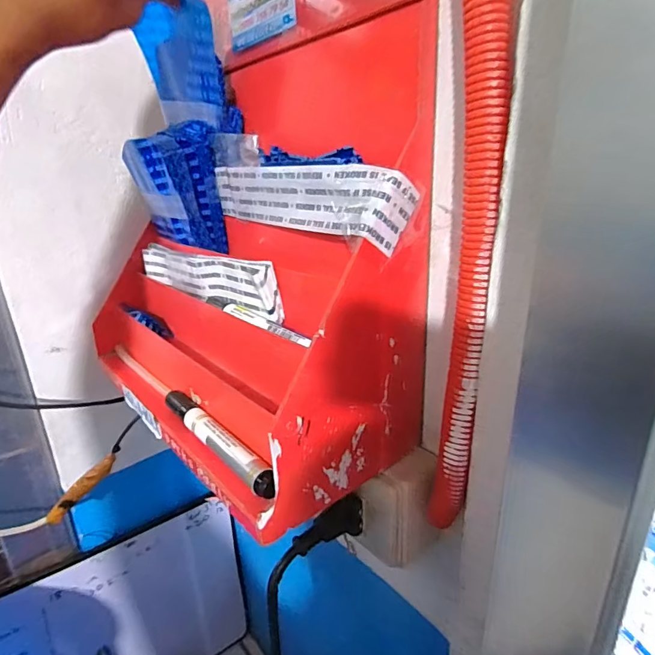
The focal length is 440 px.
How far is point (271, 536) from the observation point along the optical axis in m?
0.240

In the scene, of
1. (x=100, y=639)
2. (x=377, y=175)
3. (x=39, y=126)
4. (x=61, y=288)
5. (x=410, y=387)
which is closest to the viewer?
(x=377, y=175)

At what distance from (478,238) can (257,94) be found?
0.255 metres

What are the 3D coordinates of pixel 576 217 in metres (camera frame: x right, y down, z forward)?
(0.098, -0.044, 0.175)

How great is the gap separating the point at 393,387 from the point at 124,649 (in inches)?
23.80

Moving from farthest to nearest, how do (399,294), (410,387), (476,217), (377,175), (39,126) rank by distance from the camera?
(39,126)
(410,387)
(399,294)
(377,175)
(476,217)

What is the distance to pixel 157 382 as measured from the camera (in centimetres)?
38.1

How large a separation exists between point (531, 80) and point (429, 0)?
8.6 centimetres

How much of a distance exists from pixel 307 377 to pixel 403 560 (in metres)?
0.169

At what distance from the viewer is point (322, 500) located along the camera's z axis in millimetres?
263

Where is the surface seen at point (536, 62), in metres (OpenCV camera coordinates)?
(0.083, -0.105, 0.175)

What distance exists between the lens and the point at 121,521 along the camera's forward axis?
0.563 meters

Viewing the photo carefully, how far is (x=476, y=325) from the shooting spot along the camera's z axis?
0.227 meters

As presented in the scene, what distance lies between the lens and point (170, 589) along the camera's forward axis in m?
0.617

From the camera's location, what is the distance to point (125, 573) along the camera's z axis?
1.904 feet

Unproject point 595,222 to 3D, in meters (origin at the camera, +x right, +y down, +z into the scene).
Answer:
(0.102, -0.040, 0.168)

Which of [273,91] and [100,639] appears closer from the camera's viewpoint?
[273,91]

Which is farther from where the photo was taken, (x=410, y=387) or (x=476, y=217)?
(x=410, y=387)

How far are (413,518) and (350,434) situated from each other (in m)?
0.087

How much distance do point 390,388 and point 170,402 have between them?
0.171 meters

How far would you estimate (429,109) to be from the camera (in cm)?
24.4

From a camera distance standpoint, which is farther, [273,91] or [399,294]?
[273,91]

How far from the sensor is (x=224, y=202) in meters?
0.375
